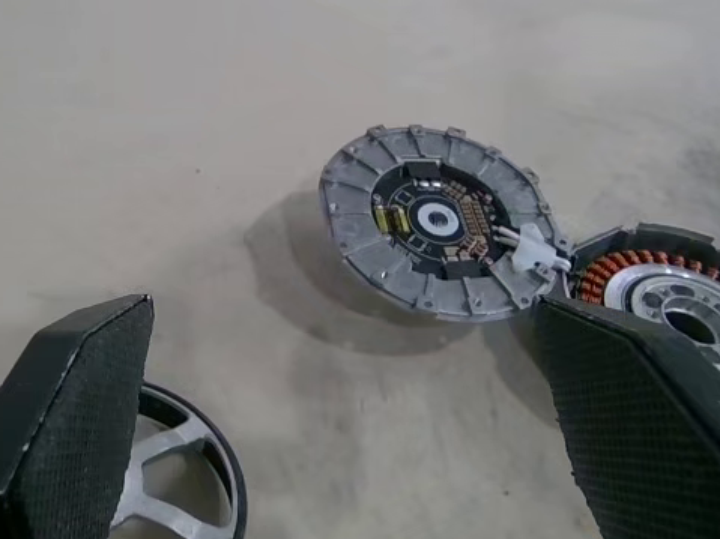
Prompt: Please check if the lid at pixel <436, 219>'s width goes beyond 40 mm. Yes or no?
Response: yes

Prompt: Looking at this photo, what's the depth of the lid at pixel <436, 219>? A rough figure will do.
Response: About 0.20 m.

